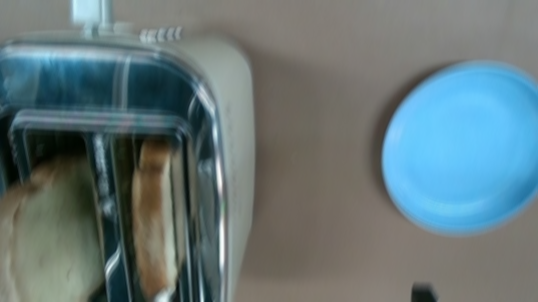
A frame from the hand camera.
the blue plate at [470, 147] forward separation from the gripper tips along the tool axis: 11 in
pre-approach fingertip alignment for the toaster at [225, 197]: Left by 2 in, up by 1 in
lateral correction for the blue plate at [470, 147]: Right
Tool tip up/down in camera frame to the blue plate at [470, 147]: Up
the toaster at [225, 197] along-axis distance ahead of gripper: 4 in
